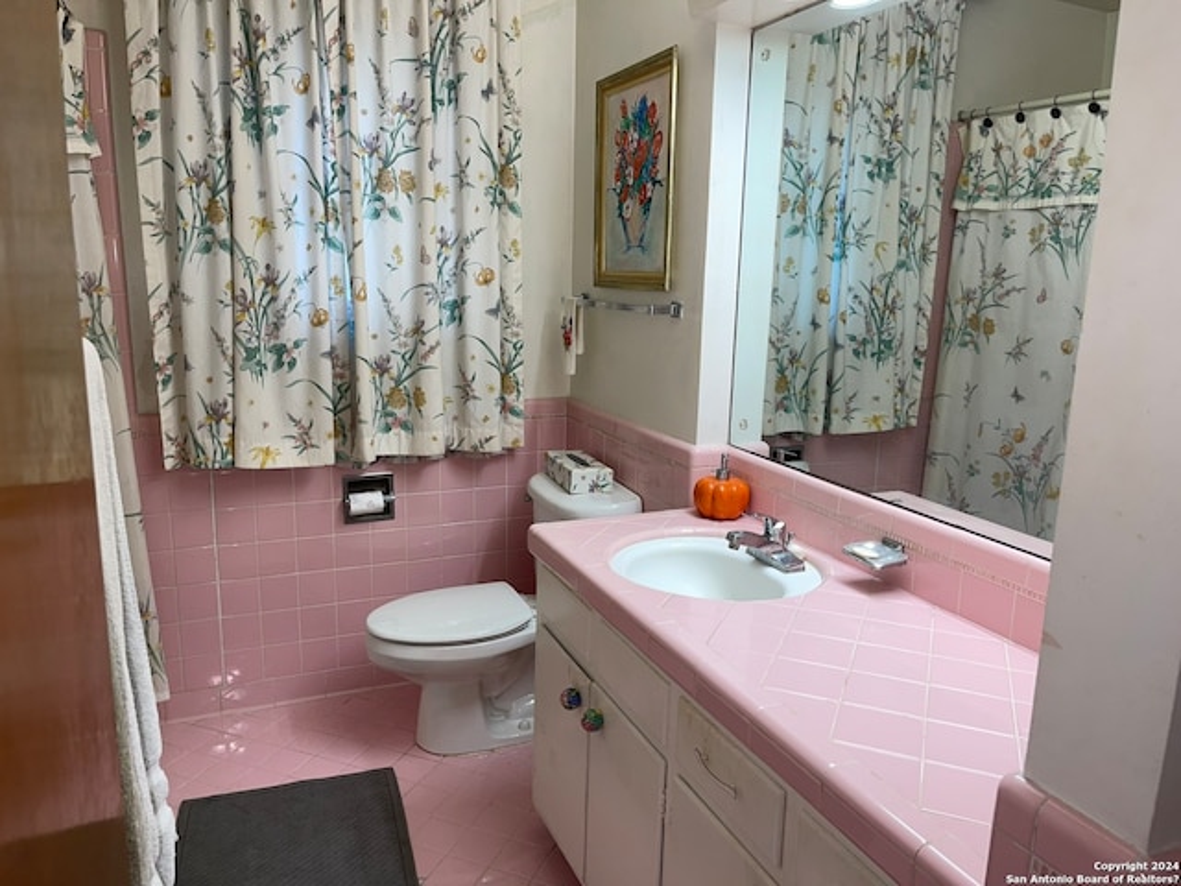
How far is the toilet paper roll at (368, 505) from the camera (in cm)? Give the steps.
Edges: (347, 504), (385, 500)
Actual size ≈ 12.0 cm
Size in pixels = √((385 - 347)² + (504 - 500)²) = 38 px
Focal length ≈ 840 px
Depth = focal length · actual size / size in pixels = 840 · 12.0 / 38 = 265.3 cm
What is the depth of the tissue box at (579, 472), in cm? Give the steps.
Edges: (544, 470), (613, 473)
Actual size ≈ 20.2 cm
Size in pixels = √((613 - 544)² + (473 - 470)²) = 69 px
Depth = focal length · actual size / size in pixels = 840 · 20.2 / 69 = 245.9 cm
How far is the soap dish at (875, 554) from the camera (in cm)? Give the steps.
Edges: (845, 554), (902, 546)
Actual size ≈ 10.8 cm
Size in pixels = √((902 - 845)² + (554 - 546)²) = 58 px
Depth = focal length · actual size / size in pixels = 840 · 10.8 / 58 = 156.4 cm
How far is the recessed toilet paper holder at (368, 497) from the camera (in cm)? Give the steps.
Edges: (342, 497), (395, 497)
Actual size ≈ 16.5 cm
Size in pixels = 395 - 342 = 53 px
Depth = focal length · actual size / size in pixels = 840 · 16.5 / 53 = 261.5 cm
